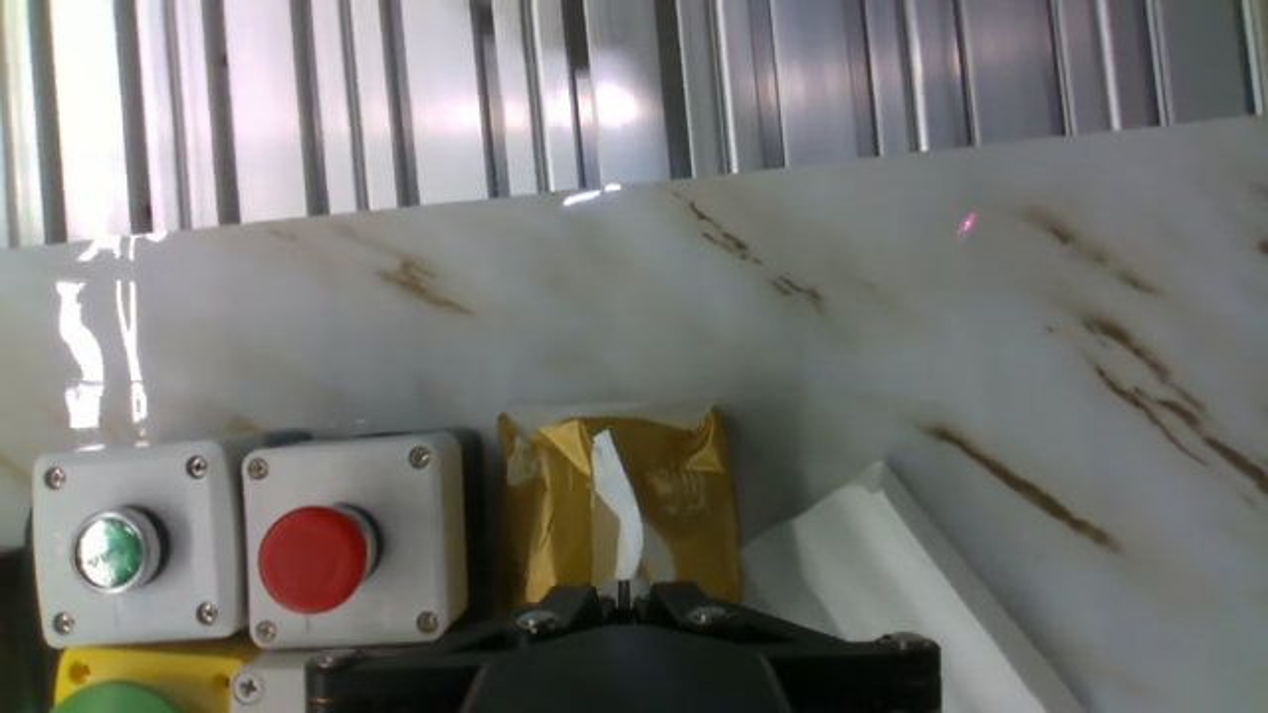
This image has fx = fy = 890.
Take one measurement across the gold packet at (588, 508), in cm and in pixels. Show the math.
Physical size ~ 9.1 cm
Edges: (501, 512), (731, 504)
Size in pixels = sqrt((731 - 501)**2 + (512 - 504)**2) = 230 px
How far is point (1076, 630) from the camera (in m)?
0.367
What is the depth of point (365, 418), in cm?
38.5
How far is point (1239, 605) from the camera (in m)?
0.364
